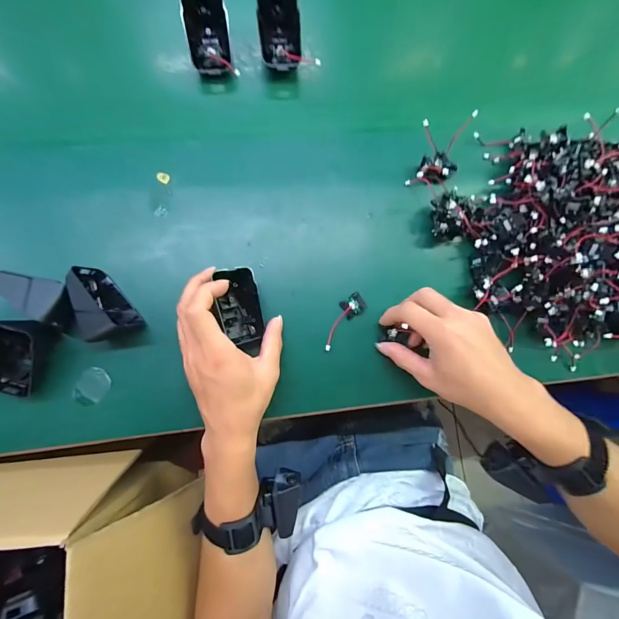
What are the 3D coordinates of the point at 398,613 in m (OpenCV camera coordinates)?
(0.075, 0.258, 0.266)

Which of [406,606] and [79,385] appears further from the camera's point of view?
[79,385]

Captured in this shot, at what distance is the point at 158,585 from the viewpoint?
29.6 centimetres

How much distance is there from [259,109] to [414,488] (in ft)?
1.65

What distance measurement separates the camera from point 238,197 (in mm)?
357

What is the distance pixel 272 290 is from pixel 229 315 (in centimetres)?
5.1

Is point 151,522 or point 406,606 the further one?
point 151,522

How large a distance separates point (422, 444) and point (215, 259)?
377mm

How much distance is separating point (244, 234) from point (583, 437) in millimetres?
363

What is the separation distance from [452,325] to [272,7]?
37.3cm

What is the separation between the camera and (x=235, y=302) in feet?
1.07

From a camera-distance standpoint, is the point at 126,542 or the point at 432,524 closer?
the point at 126,542

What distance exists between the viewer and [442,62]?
797 mm

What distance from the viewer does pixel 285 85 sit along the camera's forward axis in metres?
0.39

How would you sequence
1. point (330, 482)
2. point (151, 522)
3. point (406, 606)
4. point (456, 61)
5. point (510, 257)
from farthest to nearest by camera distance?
1. point (456, 61)
2. point (330, 482)
3. point (510, 257)
4. point (151, 522)
5. point (406, 606)

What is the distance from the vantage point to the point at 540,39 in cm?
65.2

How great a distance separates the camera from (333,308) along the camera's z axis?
0.35 meters

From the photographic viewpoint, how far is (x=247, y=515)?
0.30 metres

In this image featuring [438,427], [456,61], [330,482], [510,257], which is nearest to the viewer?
[510,257]

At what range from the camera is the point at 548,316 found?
33.0 cm

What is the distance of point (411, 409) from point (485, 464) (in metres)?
0.16

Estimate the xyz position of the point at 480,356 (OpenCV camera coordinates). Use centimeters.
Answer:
(14.0, 3.9, 26.4)

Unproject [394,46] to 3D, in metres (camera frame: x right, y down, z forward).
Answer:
(0.213, -0.652, 0.834)
